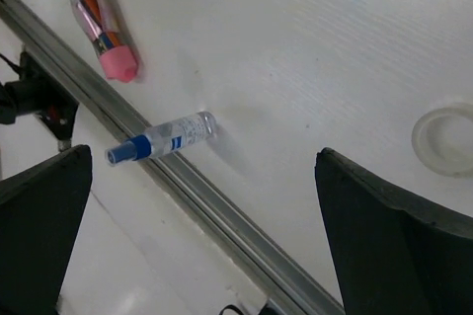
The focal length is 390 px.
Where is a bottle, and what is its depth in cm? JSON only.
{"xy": [170, 137], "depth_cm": 39.1}
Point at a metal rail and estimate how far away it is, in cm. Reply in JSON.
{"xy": [297, 296], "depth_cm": 41.2}
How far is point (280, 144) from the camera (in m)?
0.382
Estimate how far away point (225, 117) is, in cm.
42.4
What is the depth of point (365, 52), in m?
0.308
